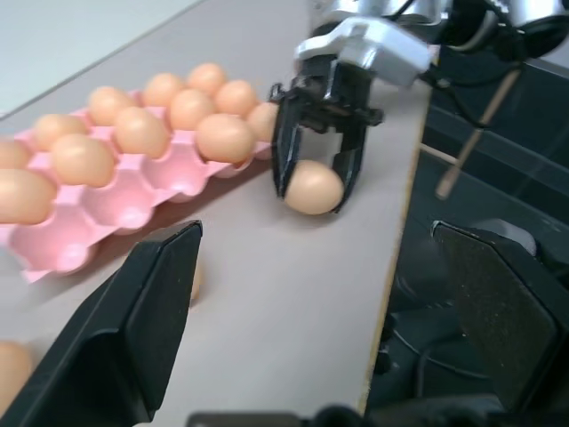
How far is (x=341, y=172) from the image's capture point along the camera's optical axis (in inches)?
10.70

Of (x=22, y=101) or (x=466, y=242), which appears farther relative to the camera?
(x=22, y=101)

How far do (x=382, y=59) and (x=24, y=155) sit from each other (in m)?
0.258

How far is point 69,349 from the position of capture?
0.183 feet

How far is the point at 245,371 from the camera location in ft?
0.648

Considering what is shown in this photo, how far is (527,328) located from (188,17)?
1.897 feet

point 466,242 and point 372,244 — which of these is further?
point 372,244

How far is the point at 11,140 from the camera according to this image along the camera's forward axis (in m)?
0.252

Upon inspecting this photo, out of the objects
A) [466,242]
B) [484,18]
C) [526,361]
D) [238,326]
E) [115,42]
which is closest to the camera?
[526,361]

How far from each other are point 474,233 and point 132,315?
0.079 meters

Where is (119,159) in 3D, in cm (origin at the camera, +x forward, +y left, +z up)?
(25.9, 12.2, 4.1)

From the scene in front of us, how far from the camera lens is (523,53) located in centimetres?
31.8

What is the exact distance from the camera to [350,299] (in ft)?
0.764

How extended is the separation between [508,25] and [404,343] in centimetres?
91.1

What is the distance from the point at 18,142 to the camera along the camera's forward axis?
0.255 metres

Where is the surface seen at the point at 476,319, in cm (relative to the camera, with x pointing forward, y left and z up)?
(8.3, -4.6, -2.5)

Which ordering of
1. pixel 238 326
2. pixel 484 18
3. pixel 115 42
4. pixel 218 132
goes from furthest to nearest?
pixel 115 42 → pixel 484 18 → pixel 218 132 → pixel 238 326

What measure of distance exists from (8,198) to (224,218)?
13.8 centimetres

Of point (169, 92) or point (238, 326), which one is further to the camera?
point (169, 92)

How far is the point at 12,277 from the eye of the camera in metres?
0.221

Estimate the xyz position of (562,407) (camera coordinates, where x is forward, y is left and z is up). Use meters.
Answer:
(0.060, -0.049, -0.034)

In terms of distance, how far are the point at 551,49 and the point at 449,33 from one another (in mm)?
96

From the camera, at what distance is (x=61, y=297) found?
0.215 meters
